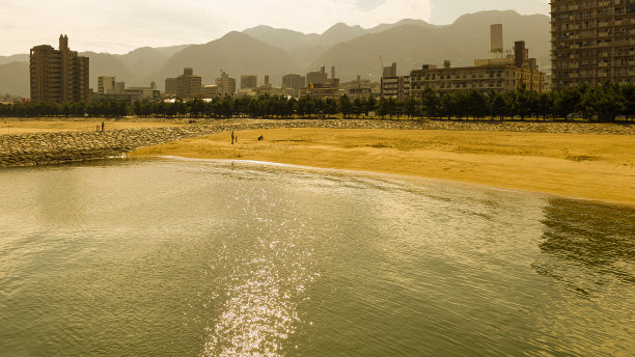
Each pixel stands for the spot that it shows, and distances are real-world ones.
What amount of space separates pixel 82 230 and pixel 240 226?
36.7 feet

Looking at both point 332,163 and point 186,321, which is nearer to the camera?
point 186,321

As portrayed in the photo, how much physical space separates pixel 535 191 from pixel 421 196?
478 inches

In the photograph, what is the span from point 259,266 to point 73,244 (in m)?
13.3

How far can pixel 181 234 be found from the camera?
29.2 m

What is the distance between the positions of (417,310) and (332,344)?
438 centimetres

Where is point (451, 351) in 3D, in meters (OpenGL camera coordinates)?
(4.63, -5.95, -14.57)

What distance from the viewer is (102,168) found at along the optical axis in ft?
214

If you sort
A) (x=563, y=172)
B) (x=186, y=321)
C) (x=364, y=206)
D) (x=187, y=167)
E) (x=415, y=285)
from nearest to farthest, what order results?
1. (x=186, y=321)
2. (x=415, y=285)
3. (x=364, y=206)
4. (x=563, y=172)
5. (x=187, y=167)

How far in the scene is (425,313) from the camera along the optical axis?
17.2 meters

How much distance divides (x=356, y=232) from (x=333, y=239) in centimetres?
224

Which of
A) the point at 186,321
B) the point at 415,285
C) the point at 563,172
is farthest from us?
the point at 563,172

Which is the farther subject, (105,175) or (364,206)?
(105,175)

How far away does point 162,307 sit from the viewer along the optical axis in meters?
18.0

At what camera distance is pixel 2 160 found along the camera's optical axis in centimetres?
7000

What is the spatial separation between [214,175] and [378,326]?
44348mm

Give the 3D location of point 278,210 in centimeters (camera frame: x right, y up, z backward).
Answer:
(-336, -273, -3650)

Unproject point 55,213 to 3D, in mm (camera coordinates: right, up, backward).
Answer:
(-22213, -2947, -35875)

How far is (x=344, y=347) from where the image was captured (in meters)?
14.9

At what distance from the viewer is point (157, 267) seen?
2286 centimetres

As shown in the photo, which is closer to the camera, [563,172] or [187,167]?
[563,172]

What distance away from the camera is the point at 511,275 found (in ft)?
69.6

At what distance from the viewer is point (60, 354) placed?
14.7 metres
